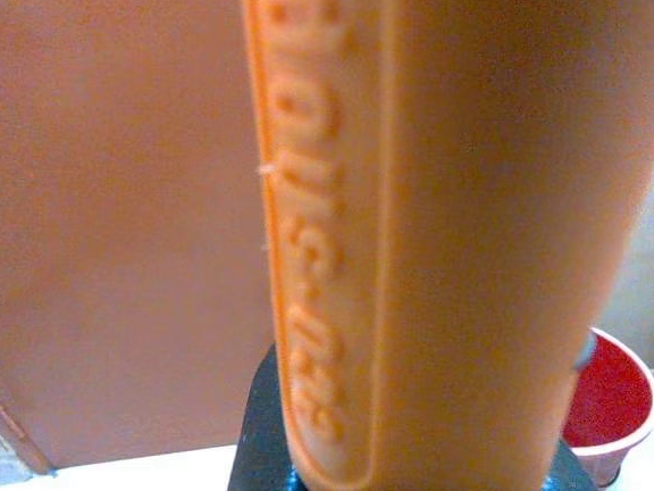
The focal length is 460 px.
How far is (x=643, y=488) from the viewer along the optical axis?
31.59 inches

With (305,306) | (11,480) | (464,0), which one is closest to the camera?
(464,0)

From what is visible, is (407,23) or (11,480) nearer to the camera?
(407,23)

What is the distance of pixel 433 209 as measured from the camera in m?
0.045

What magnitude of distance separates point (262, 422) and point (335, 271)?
0.114ft

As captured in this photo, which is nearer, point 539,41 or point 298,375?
point 539,41

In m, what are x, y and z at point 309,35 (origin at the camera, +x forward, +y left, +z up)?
(0.045, 0.002, 0.020)

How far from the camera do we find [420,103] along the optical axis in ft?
0.136

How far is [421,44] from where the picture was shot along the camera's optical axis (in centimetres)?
4.0

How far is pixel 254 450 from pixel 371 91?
57 millimetres

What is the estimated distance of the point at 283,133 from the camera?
5.2 cm

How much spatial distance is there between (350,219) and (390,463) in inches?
1.34

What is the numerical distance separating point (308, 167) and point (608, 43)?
30 millimetres

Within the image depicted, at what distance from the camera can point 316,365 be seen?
6.2 cm

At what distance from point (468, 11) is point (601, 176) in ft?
0.067

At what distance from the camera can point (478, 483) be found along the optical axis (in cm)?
6.0

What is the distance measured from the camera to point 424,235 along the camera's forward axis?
0.153ft

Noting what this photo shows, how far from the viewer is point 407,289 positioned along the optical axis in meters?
0.050

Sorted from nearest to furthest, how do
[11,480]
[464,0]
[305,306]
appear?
[464,0], [305,306], [11,480]

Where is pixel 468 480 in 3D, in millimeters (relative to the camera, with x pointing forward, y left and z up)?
(60, -19, -31)

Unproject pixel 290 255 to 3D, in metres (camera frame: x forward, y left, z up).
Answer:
(0.059, 0.005, -0.001)
